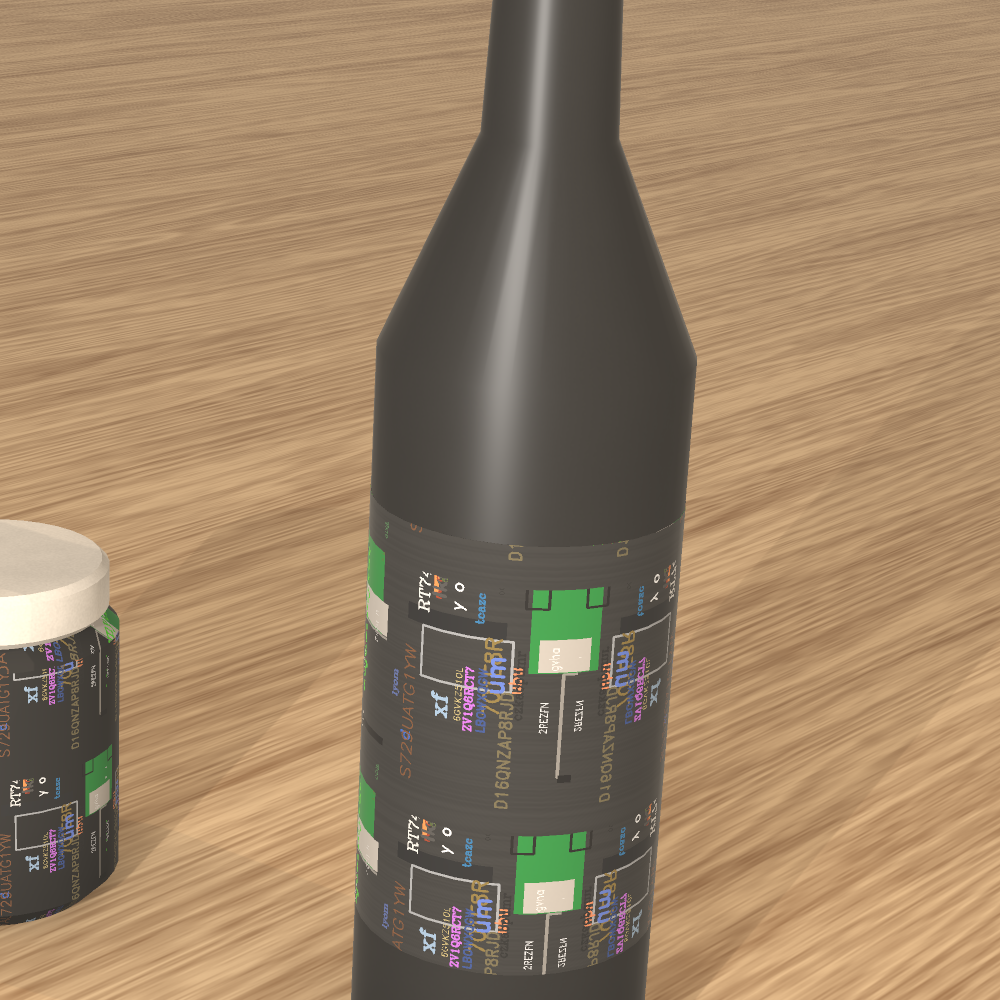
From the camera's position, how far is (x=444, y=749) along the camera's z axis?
58.4 cm

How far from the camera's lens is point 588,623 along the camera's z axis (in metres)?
0.573

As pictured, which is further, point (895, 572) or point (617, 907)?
point (895, 572)

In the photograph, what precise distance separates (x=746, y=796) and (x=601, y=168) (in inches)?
11.58

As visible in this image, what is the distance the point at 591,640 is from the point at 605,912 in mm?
73

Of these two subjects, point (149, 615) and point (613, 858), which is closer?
point (613, 858)

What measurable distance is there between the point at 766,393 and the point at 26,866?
63.4cm

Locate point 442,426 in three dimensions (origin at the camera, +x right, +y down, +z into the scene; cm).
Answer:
(-1.3, -1.7, 56.1)

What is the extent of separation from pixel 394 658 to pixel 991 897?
0.789 feet

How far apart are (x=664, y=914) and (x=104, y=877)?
160 mm

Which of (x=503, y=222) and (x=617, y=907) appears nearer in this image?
(x=503, y=222)

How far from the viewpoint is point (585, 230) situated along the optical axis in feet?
1.826

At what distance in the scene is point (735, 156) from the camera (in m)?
1.828

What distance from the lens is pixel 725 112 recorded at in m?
2.006

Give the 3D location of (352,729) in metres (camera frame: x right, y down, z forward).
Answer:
(-0.049, 0.076, 0.827)

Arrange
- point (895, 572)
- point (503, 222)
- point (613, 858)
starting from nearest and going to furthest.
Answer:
point (503, 222) → point (613, 858) → point (895, 572)

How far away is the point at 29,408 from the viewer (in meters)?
1.147

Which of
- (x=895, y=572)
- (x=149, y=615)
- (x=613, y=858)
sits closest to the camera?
(x=613, y=858)

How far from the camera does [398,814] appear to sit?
0.598 meters

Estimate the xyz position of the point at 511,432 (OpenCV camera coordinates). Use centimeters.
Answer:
(0.3, -1.5, 55.5)

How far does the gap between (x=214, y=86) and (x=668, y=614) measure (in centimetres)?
147.0

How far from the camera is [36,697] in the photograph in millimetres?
665

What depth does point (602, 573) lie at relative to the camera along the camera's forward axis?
1.870ft
